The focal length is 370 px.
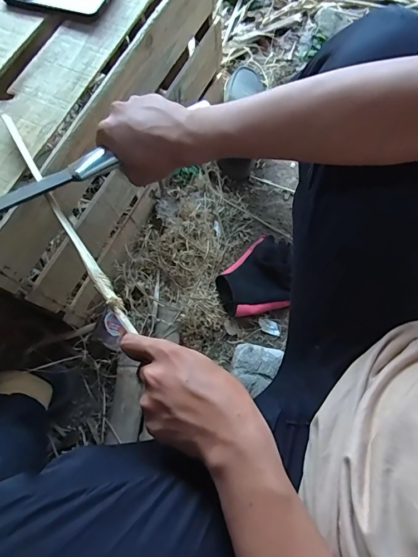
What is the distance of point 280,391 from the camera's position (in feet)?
1.327

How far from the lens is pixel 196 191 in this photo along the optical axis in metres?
0.763

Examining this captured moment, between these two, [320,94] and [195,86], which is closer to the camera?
[320,94]

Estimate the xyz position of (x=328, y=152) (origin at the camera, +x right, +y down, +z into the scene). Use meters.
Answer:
(0.110, -0.116, 0.339)

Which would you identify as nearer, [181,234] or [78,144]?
[78,144]

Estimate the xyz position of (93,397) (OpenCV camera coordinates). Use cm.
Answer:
(-20.7, 21.4, 67.7)

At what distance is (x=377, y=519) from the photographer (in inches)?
10.67

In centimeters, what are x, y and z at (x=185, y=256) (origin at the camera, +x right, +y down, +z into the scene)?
(-4.5, -4.2, 69.7)

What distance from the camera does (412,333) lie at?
0.354 m

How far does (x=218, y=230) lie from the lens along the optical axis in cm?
75.6

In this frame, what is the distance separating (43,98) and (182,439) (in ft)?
1.416

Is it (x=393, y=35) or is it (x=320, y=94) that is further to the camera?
(x=393, y=35)

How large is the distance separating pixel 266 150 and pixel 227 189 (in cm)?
45.5

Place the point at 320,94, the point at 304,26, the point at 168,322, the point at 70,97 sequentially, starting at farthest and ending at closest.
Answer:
the point at 304,26 > the point at 168,322 > the point at 70,97 > the point at 320,94

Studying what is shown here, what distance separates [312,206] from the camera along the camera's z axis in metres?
0.412

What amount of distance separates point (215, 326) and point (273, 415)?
0.309 metres

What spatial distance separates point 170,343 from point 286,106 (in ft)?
0.765

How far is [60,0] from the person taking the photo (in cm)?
49.4

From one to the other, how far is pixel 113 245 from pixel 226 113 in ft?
1.316

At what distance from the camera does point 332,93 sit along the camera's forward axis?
300 millimetres

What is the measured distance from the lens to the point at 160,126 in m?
0.376

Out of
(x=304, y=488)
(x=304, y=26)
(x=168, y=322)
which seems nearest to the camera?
(x=304, y=488)

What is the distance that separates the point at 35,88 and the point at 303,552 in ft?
1.841
